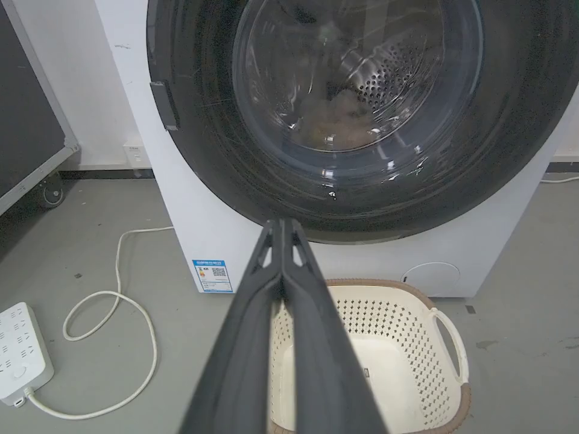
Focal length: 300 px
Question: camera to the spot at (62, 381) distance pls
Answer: 57.7 cm

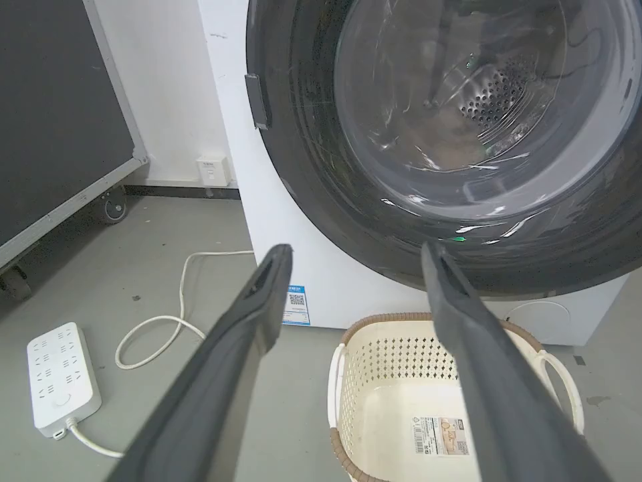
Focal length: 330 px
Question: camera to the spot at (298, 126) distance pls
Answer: 40.6 cm

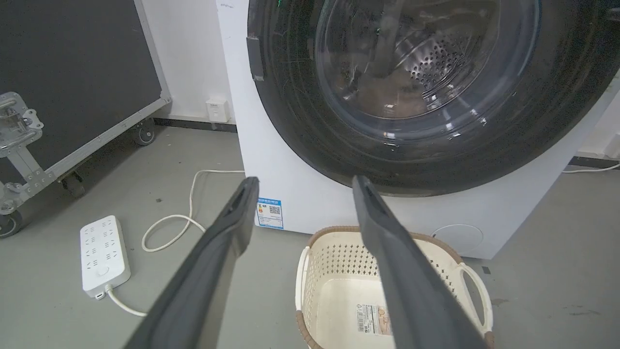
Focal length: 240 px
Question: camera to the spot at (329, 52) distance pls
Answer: 38.3 cm

